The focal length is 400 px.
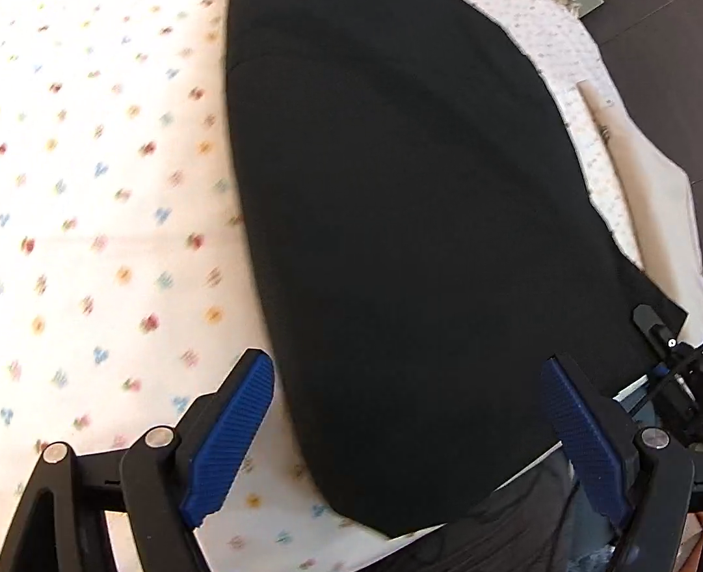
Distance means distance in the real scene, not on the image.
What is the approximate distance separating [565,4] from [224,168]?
2.625 ft

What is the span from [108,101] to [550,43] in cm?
58.2

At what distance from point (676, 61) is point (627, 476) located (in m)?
1.626

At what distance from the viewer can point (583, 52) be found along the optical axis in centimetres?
53.3

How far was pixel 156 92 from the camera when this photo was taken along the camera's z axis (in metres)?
0.185

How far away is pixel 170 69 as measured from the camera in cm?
19.1

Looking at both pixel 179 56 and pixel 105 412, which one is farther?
pixel 179 56

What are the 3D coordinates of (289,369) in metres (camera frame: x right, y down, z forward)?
(-0.027, 0.035, 0.165)

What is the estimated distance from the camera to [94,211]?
0.521ft

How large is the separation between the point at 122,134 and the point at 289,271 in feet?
0.382

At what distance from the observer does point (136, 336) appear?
160 mm

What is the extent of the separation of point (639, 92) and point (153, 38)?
5.238 ft

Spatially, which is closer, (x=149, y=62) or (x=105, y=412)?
(x=105, y=412)

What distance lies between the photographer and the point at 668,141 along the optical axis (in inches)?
40.44

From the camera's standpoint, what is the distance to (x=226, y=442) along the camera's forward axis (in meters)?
0.082

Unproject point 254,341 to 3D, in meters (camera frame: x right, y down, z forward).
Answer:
(-0.047, 0.027, 0.187)

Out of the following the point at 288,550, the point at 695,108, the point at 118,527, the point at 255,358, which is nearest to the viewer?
the point at 255,358

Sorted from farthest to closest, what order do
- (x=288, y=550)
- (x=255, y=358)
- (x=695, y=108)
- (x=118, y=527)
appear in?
1. (x=695, y=108)
2. (x=288, y=550)
3. (x=118, y=527)
4. (x=255, y=358)

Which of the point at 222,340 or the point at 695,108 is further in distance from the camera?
the point at 695,108

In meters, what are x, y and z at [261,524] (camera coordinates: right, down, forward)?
(-0.047, 0.115, 0.165)

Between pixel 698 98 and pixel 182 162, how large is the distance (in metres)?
1.566

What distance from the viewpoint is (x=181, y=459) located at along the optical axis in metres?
0.071

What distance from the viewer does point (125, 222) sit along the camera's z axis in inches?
6.54
